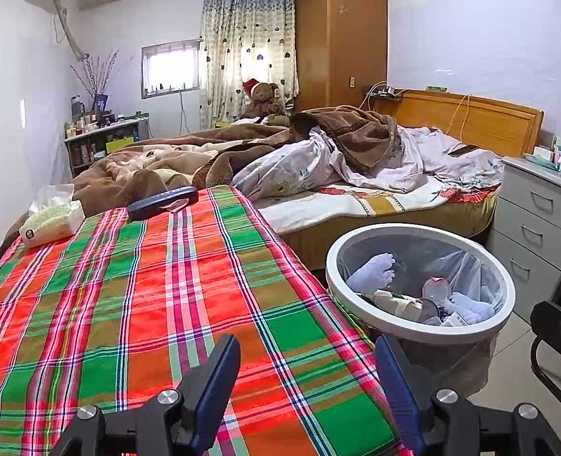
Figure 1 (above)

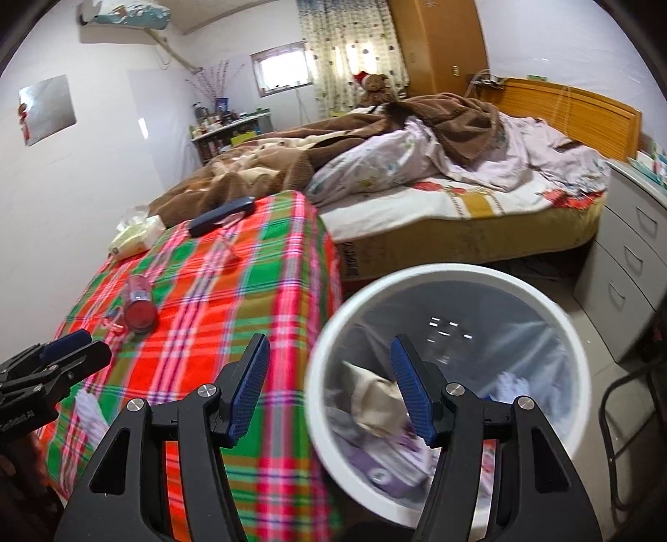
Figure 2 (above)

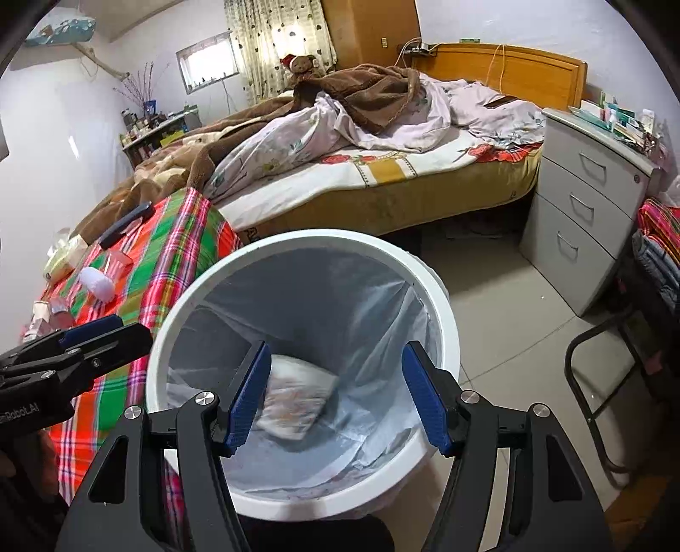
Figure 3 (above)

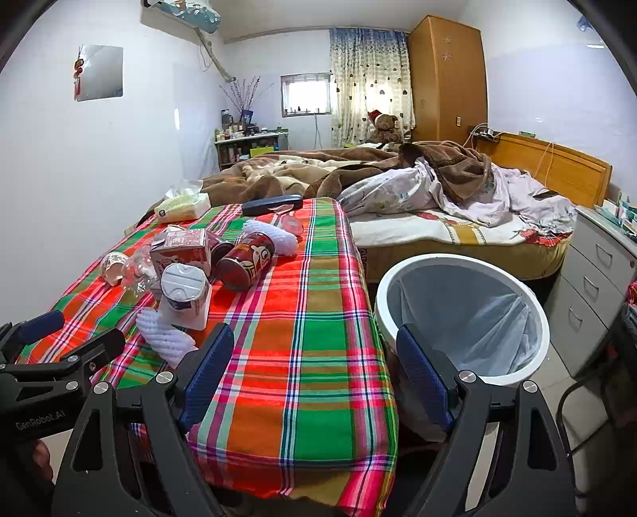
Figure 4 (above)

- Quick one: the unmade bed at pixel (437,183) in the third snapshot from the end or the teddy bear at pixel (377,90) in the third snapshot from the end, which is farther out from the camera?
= teddy bear
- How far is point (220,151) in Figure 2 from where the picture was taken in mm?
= 2175
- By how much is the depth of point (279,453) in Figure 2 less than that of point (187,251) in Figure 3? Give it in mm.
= 186
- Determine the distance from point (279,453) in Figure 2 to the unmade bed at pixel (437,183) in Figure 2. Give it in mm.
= 779
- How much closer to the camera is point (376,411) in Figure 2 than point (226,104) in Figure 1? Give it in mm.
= 2469
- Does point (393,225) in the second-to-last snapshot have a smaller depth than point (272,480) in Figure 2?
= No.
